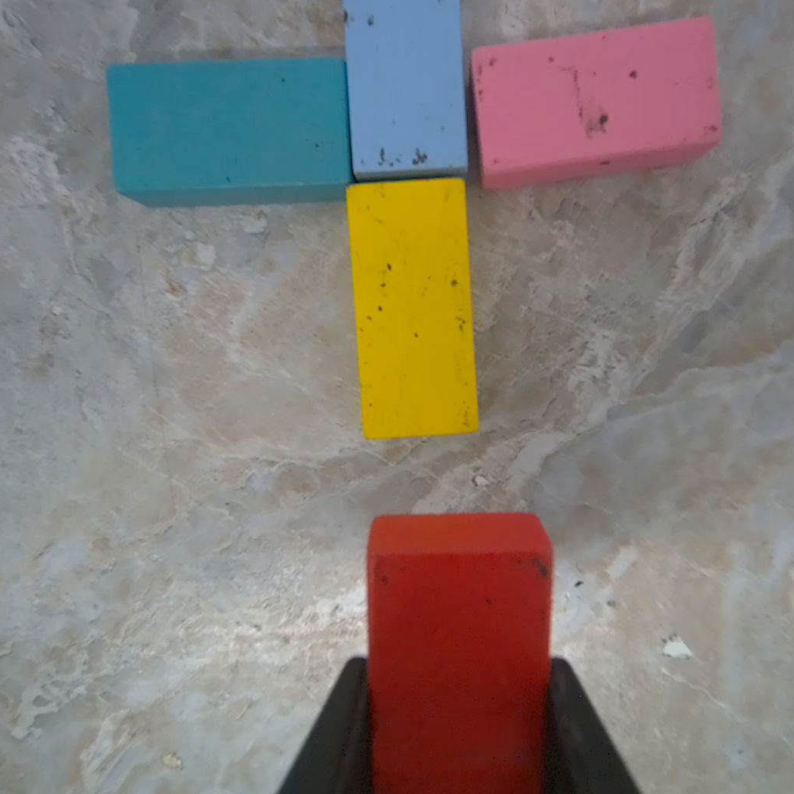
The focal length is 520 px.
Looking at the yellow brick at (415, 306), how wide is it, in cm?
Answer: 3.0 cm.
What's the camera depth reading for the pale blue brick at (403, 49), in cm?
Answer: 12.9 cm.
Please report the distance between the lens and the yellow brick at (415, 306). Report lengths in cm.
Answer: 13.2 cm.
Which sits in front relative to the camera, the teal brick at (228, 131) or the red wooden brick at (456, 596)?
Answer: The red wooden brick.
I want to know how far the pink brick at (594, 103) is from the camera. Report lengths in cm.
Answer: 13.0 cm.
